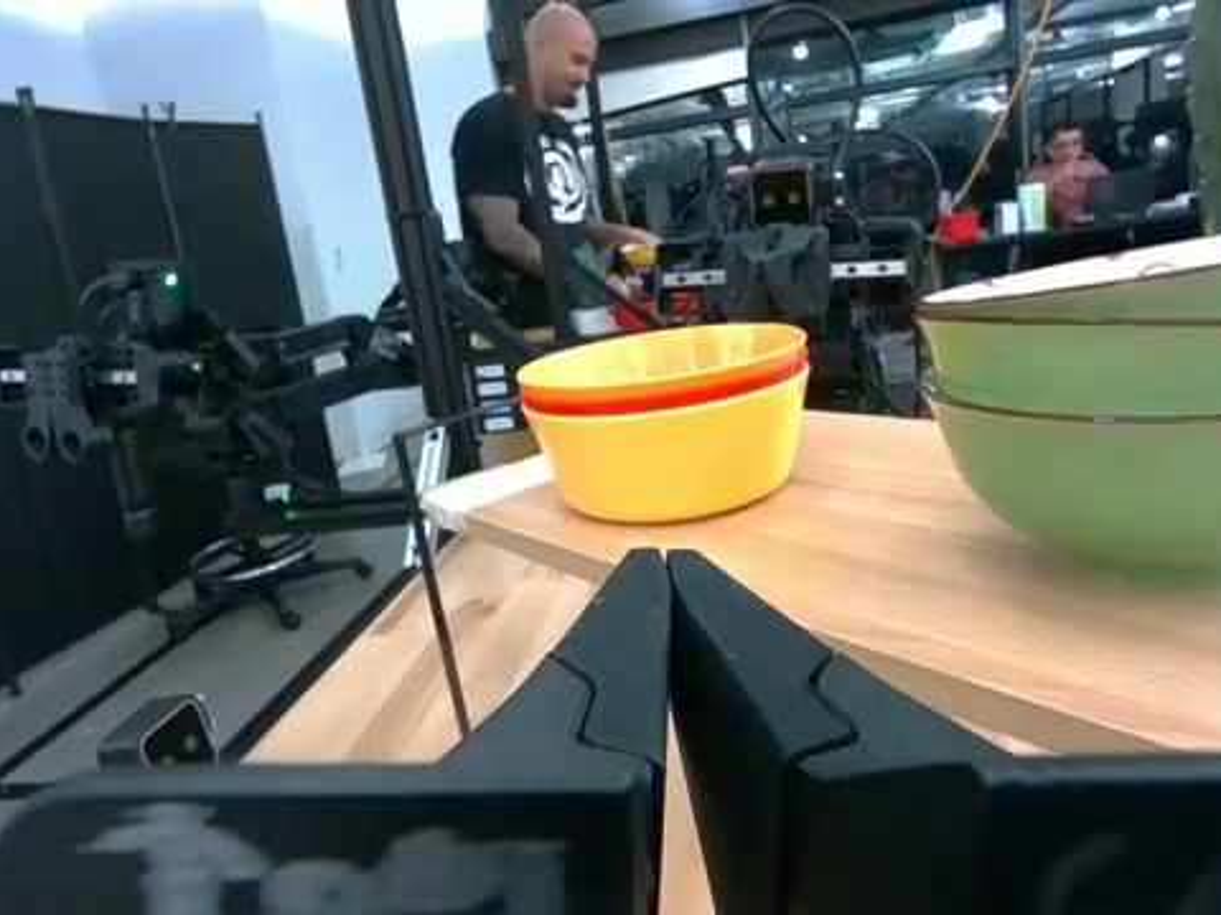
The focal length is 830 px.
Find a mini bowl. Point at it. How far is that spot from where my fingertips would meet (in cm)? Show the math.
Where the fingertips would meet: at (682, 598), depth ≈ 10.9 cm
Mini bowl: at (1016, 364), depth ≈ 18.9 cm
Ahead = object depth - fingertip depth = 18.9 - 10.9 = 8.0 cm
Right of the fingertips ≈ 8.4 cm
Down from the fingertips ≈ -4.0 cm
Straight-line distance = √(ahead² + right² + down²) = √(8.0² + 8.4² + (-4.0)²) = 12.3 cm
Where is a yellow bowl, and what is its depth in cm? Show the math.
Location: (670, 466)
Opposite edges: (553, 472), (797, 438)
Apparent size = √((797 - 553)² + (472 - 438)²) = 246 px
Real size ≈ 9.6 cm
Depth = focal length × real size / apparent size = 830 × 9.6 / 246 = 32.4 cm
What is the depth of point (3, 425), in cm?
243.4
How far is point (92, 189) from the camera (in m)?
2.62
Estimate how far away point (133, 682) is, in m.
2.47
